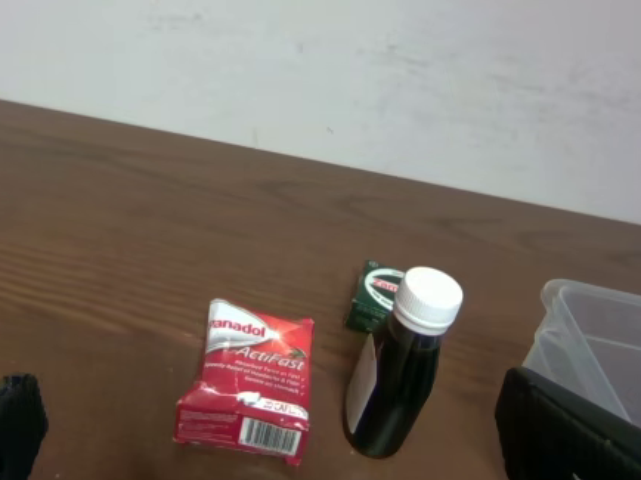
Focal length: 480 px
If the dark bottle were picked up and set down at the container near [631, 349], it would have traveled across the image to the right.
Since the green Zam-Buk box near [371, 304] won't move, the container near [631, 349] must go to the left in the image to meet it.
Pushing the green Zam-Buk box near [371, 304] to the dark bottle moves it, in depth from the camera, closer
